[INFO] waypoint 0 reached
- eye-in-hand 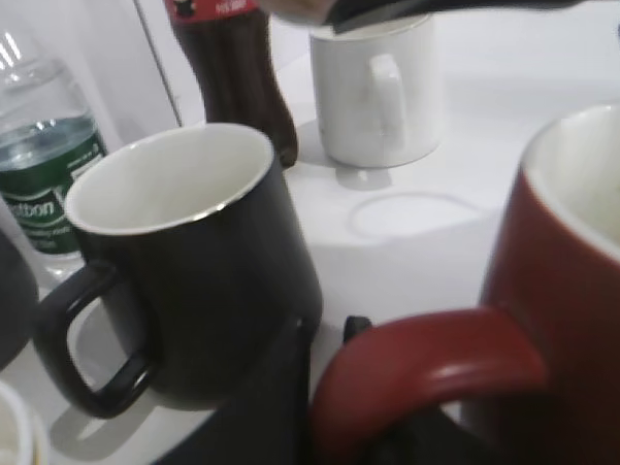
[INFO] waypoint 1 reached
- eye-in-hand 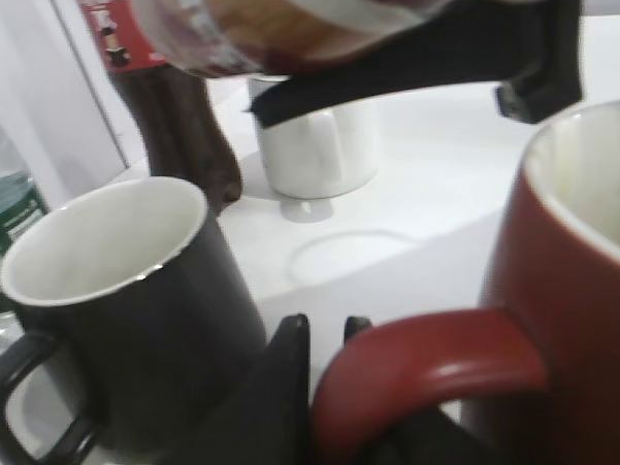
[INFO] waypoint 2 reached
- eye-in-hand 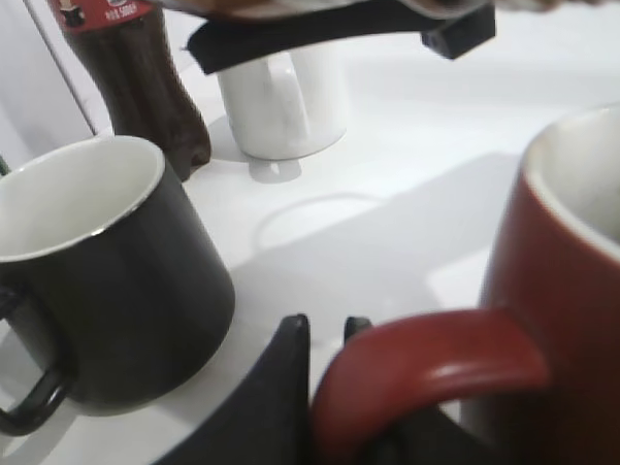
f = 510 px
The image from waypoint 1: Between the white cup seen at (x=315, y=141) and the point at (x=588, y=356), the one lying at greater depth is the white cup seen at (x=315, y=141).
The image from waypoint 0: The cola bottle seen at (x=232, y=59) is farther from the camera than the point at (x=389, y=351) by 23.2 cm.
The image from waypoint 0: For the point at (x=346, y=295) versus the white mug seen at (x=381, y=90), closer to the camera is the point at (x=346, y=295).
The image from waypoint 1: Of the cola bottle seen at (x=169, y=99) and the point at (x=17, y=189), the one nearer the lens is the point at (x=17, y=189).
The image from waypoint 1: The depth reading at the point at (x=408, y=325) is 7.9 cm.
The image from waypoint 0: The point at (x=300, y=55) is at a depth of 56.9 cm.
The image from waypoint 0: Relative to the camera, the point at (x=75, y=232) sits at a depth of 17.8 cm.
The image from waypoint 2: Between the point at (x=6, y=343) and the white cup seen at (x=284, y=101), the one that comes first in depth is the point at (x=6, y=343).
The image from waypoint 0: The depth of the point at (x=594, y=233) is 6.6 cm.
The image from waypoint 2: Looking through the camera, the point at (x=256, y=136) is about 34.7 cm away.
